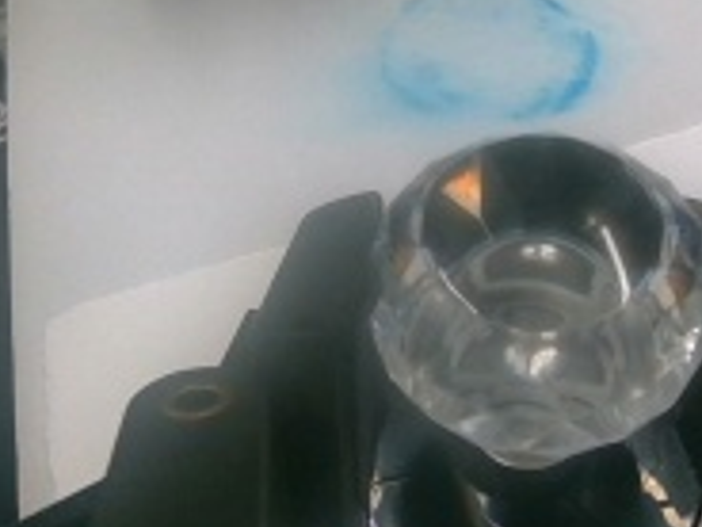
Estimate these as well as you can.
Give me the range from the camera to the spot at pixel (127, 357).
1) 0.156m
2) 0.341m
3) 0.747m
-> 1) 0.156m
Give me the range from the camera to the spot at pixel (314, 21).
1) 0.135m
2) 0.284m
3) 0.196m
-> 3) 0.196m
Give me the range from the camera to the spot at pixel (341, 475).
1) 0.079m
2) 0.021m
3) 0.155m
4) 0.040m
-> 1) 0.079m
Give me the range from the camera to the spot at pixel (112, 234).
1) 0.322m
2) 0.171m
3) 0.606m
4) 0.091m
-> 2) 0.171m
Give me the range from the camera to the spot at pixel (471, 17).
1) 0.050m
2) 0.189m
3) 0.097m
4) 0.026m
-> 2) 0.189m
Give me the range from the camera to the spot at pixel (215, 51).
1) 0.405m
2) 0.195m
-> 2) 0.195m
